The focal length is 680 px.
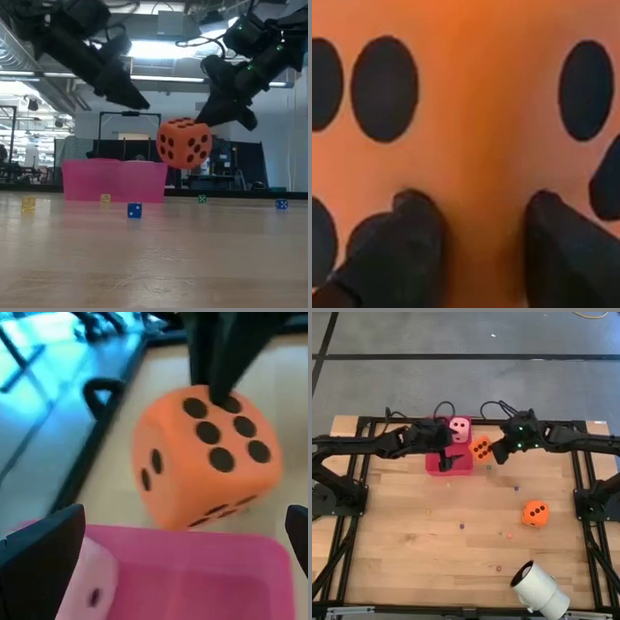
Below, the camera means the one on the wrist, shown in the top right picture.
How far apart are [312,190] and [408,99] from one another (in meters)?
0.030

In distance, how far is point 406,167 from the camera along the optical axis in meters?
0.106

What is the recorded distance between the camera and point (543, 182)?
0.107 m

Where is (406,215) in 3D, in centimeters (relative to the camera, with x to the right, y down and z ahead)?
(-0.9, 0.9, 9.6)

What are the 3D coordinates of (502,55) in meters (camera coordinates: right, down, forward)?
(0.005, -0.015, 0.099)

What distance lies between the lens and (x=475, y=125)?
0.326 ft

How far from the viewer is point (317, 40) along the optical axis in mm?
116

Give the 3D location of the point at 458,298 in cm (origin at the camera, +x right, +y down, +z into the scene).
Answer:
(-0.1, 2.2, 10.4)

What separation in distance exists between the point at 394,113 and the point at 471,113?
0.014 metres

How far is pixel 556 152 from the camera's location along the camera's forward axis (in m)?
0.108

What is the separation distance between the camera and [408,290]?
0.243 ft

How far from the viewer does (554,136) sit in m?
0.107

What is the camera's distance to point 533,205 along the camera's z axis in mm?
103

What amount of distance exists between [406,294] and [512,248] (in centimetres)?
3.4

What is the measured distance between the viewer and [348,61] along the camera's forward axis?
0.112 meters

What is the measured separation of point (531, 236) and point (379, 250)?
0.082 feet
